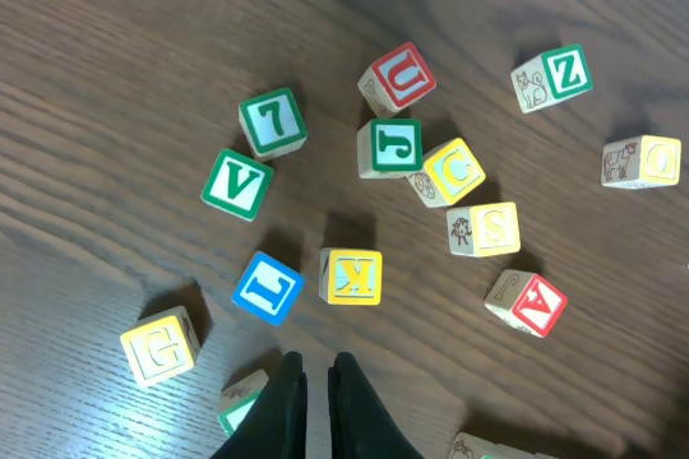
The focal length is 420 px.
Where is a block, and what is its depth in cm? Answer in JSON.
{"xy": [397, 80], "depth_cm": 23.4}
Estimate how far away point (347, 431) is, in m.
0.064
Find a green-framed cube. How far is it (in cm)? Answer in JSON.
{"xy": [273, 125], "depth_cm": 22.3}
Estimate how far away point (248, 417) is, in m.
0.065
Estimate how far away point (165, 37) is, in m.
0.243
